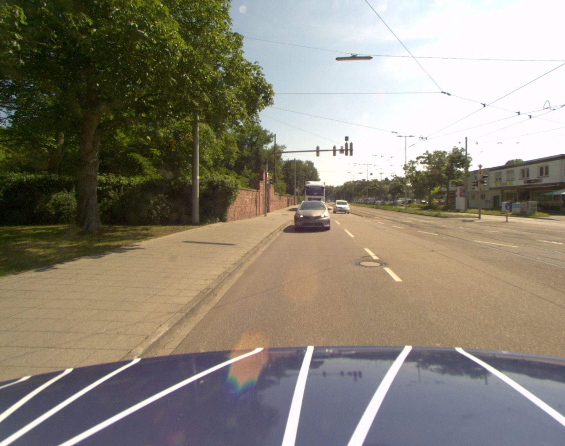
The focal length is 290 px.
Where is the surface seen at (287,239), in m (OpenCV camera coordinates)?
(0.30, 0.66, 11.99)

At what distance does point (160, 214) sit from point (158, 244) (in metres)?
5.45

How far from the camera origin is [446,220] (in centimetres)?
2252

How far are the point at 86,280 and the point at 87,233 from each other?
567cm

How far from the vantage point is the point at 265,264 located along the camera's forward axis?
7.64m

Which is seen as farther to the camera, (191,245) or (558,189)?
(558,189)

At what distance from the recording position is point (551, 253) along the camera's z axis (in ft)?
27.5

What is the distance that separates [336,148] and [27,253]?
63.7 ft

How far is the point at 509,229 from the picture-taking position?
15.3 m

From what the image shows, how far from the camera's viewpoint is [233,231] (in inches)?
529

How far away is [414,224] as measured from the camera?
1930 centimetres

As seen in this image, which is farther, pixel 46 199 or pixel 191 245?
pixel 46 199

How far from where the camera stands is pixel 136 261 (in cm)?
737

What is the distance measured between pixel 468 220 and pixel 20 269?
82.2 feet

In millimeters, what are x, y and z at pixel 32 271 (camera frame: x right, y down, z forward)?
(-5019, 941, 6529)

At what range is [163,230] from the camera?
13269mm

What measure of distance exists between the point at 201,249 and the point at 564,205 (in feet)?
144

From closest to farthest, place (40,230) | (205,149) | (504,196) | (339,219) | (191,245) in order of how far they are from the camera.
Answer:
(191,245) → (40,230) → (205,149) → (339,219) → (504,196)

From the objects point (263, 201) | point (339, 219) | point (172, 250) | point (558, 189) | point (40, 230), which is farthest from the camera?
point (558, 189)

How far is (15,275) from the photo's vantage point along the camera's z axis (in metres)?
6.15

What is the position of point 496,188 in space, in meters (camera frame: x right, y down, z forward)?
(35.30, -5.56, 43.66)

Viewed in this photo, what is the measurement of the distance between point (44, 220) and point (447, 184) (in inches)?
2208

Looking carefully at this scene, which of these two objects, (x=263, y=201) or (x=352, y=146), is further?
(x=263, y=201)
